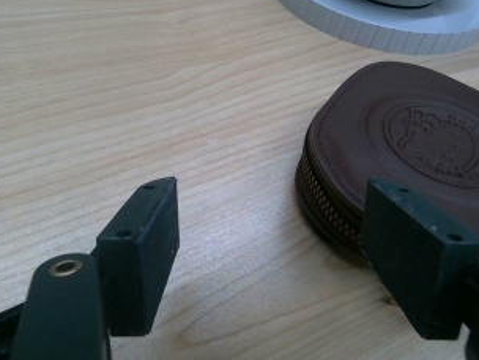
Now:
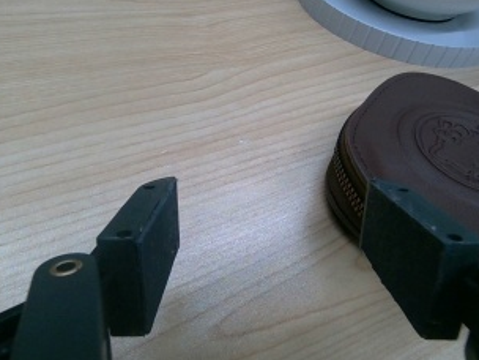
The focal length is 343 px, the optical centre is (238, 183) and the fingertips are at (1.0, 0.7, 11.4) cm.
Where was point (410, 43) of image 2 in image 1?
[386, 31]
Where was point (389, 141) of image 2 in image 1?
[357, 135]
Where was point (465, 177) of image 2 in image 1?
[434, 170]
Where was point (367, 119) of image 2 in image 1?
[335, 112]
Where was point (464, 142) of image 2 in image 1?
[434, 133]
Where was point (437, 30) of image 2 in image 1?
[415, 16]
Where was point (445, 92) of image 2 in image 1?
[418, 80]
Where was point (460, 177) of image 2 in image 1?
[429, 170]
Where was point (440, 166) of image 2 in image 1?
[408, 159]
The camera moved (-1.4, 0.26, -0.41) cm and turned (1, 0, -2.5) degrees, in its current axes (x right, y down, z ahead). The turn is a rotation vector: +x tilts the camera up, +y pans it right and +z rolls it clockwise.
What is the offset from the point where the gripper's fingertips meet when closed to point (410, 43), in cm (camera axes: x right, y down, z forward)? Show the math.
Match in image 1: (386, 31)
Lens distortion: small
Corrected for the turn = (386, 31) rotated by (-1, 0, 2.5) degrees = (391, 45)
Shift in x = 391 − 410 = -19 px
Pixels from centre = 391 − 238 = 153 px
Depth = (focal length × move right − pixels from centre × move ahead) / shift = (343 × (-1.4) − 153 × (-0.41)) / (-19) = (-480.2 − (-62.73)) / (-19) = -417.47 / (-19) = 22.0 cm
Right of the camera = (x − centre x) × depth / focal length = (410 − 238) × 22.0 / 343 = 11.0 cm
Down from the camera = (y − centre y) × depth / focal length = (43 − 183) × 22.0 / 343 = -9.0 cm
Offset = (right, down, depth) − fingertips = (11.0, -9.0, 22.0) − (1.0, 0.7, 11.4) = (10.0, -9.7, 10.6) cm
Between the fingers? no
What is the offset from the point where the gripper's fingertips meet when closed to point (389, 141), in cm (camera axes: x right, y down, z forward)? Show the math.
Match in image 1: (357, 135)
Lens distortion: small
Corrected for the turn = (357, 135) rotated by (-1, 0, 2.5) degrees = (359, 146)
Shift in x = 359 − 389 = -30 px
Pixels from centre = 359 − 238 = 121 px
Depth = (focal length × move right − pixels from centre × move ahead) / shift = (343 × (-1.4) − 121 × (-0.41)) / (-30) = (-480.2 − (-49.61)) / (-30) = -430.59 / (-30) = 14.4 cm
Right of the camera = (x − centre x) × depth / focal length = (389 − 238) × 14.4 / 343 = 6.3 cm
Down from the camera = (y − centre y) × depth / focal length = (141 − 183) × 14.4 / 343 = -1.8 cm
Offset = (right, down, depth) − fingertips = (6.3, -1.8, 14.4) − (1.0, 0.7, 11.4) = (5.3, -2.5, 3.0) cm
Between the fingers? no
